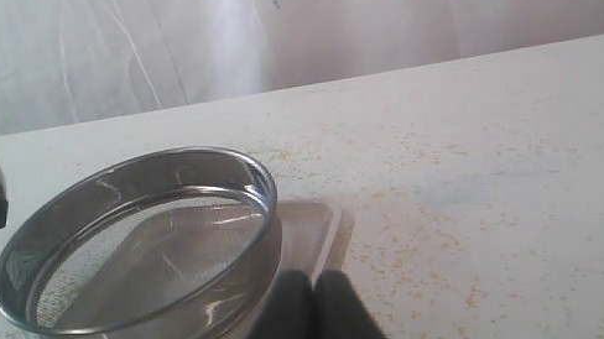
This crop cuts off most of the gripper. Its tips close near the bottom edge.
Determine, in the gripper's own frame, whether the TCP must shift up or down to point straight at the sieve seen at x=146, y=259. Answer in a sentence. For pointing at the sieve seen at x=146, y=259, the required vertical shift in the gripper's frame is down.
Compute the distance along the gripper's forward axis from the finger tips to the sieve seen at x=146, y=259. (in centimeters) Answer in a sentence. Measured along the approach axis, the fingertips are short of the sieve seen at x=146, y=259 by 34.2 centimeters.
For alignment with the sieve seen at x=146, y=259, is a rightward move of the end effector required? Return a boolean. False
